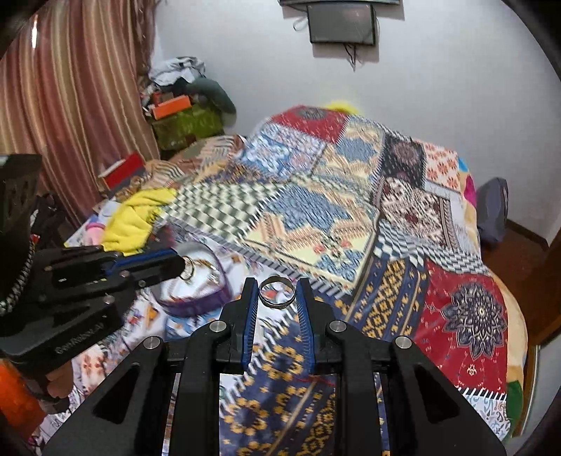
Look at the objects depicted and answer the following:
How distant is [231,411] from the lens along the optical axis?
15.9 centimetres

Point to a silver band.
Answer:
(276,296)

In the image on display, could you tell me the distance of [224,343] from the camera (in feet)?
0.24

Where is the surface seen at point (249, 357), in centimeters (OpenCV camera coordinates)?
(-0.9, 4.8, 7.3)

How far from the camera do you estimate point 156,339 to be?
0.07m

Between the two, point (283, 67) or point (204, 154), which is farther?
point (283, 67)

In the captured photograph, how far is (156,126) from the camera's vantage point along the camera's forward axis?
1.44 meters

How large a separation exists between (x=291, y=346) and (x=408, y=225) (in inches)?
14.15

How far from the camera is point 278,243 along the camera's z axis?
0.29 metres

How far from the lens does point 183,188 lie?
47.3cm

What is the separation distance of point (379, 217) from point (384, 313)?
22.4 cm

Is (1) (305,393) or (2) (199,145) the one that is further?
(2) (199,145)

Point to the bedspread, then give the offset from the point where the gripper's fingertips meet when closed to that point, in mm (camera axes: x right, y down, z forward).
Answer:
(386, 298), offset (132, 42, 94)

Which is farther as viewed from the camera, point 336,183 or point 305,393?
point 336,183

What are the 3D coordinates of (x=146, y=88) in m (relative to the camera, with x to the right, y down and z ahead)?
(-1.185, -1.346, 1.433)

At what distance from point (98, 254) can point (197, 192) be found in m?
0.35

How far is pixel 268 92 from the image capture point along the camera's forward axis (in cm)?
135.4

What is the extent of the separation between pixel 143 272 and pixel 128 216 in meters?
0.48

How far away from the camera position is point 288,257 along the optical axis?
276 millimetres
